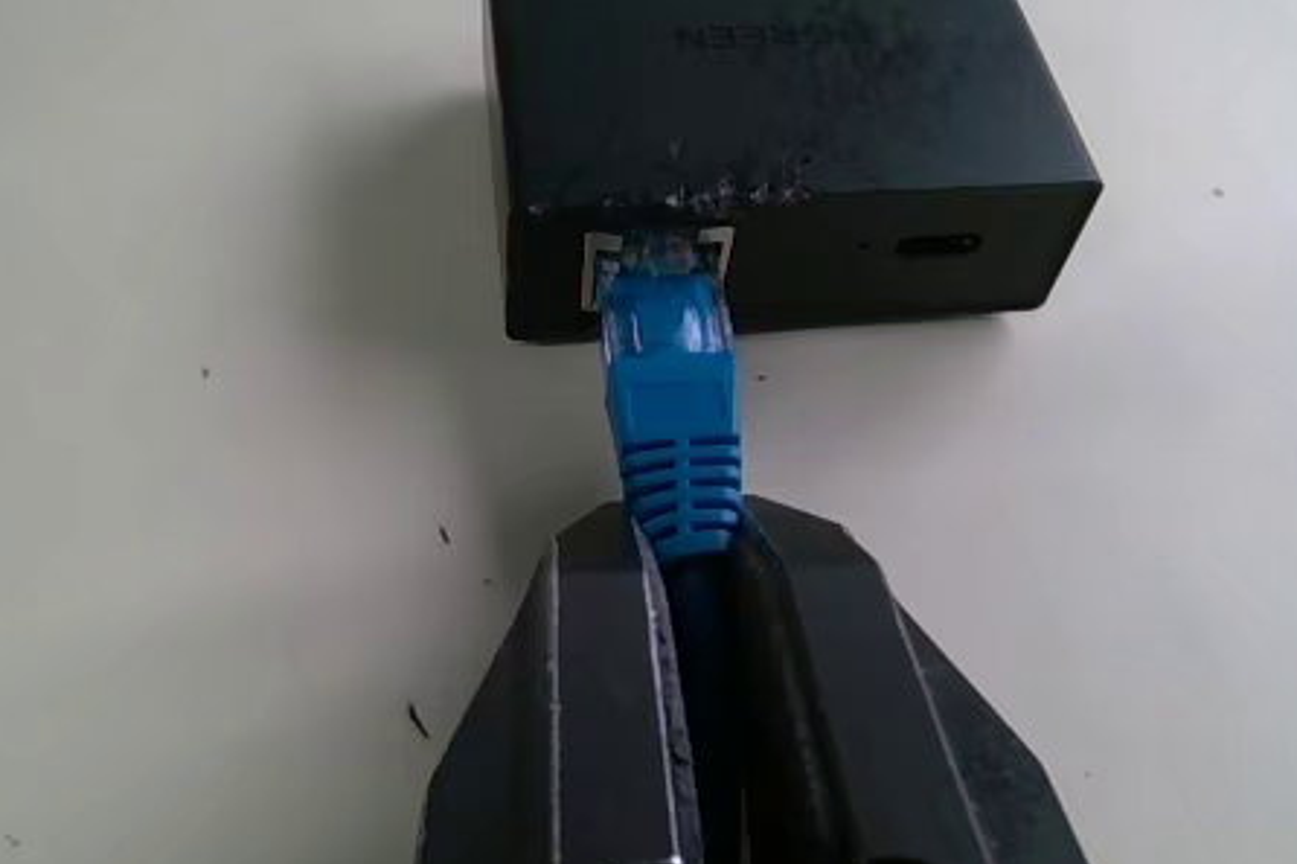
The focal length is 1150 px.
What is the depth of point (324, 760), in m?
0.096
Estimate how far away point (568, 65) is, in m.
0.112
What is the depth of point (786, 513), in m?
0.089
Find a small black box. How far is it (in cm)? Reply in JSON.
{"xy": [818, 85], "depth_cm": 11.1}
